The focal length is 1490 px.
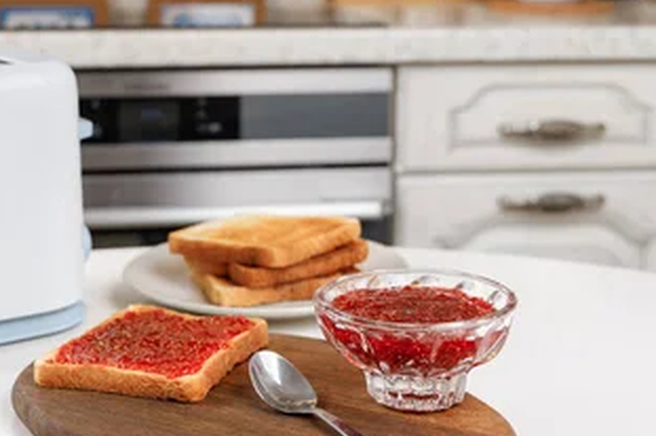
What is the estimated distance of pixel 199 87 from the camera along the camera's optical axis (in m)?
2.19

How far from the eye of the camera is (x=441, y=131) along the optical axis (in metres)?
2.26

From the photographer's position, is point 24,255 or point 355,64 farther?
point 355,64

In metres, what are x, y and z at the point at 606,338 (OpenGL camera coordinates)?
(0.18, -0.08, -0.97)

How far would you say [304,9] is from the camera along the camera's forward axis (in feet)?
8.42

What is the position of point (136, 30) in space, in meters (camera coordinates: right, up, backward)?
(-0.28, 0.27, -2.16)

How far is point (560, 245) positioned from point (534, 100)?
23 cm

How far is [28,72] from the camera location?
3.03ft

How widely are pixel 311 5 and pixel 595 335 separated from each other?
1.78 meters

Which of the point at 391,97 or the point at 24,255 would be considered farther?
the point at 391,97

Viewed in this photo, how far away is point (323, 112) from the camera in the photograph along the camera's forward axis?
2.22 meters

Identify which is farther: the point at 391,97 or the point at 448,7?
the point at 448,7

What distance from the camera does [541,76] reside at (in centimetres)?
228

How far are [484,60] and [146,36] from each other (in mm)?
508

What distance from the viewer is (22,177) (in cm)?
92

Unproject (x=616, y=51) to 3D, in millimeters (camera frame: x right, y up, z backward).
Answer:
(438, 253, -2274)

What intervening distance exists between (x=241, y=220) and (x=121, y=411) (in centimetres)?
37

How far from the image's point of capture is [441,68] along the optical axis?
7.39ft

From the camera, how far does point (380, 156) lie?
2256mm

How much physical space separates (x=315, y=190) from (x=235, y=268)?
48.8 inches

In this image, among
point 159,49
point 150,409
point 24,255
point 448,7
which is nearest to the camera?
point 150,409

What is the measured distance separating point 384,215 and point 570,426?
58.2 inches

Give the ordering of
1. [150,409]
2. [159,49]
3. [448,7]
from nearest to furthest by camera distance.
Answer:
[150,409] → [159,49] → [448,7]
